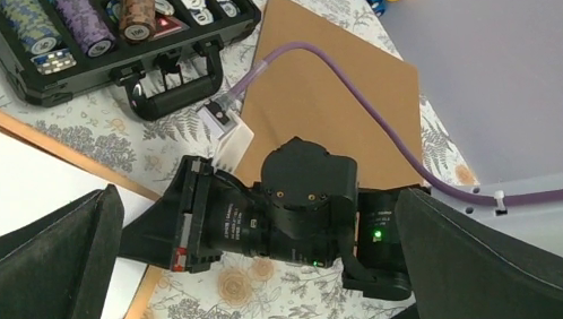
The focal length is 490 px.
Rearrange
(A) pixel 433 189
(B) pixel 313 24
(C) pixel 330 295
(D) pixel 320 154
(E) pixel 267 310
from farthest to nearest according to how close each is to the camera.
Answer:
(B) pixel 313 24, (C) pixel 330 295, (E) pixel 267 310, (A) pixel 433 189, (D) pixel 320 154

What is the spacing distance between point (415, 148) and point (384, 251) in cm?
42.6

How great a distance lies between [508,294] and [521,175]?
84.3 cm

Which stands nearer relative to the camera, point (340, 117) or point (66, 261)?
point (66, 261)

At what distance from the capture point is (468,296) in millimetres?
101

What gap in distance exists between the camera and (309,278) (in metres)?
0.58

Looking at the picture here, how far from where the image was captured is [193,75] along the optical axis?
0.61 m

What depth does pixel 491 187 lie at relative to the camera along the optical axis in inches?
14.33

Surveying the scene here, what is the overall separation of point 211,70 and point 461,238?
1.754 feet

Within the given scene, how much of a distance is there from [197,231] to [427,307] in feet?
0.98

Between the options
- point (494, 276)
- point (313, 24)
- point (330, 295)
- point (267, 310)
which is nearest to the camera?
point (494, 276)

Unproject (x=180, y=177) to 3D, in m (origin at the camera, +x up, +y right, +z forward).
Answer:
(-0.015, -0.091, 0.434)

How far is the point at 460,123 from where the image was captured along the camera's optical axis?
0.90 meters

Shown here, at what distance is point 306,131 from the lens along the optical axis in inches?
26.58

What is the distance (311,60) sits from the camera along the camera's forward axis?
74.8 centimetres

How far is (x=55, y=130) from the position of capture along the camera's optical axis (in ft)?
1.65

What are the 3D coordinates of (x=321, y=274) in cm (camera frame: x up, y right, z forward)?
(-13.5, 4.7, 58.6)

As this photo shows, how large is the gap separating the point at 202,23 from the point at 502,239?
571mm

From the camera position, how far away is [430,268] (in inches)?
4.82

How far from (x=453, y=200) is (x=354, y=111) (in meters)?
0.39

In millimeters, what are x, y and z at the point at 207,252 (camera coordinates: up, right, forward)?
(-81, -65, 426)

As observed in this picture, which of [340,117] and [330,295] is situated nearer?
[330,295]

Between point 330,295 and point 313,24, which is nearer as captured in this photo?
point 330,295
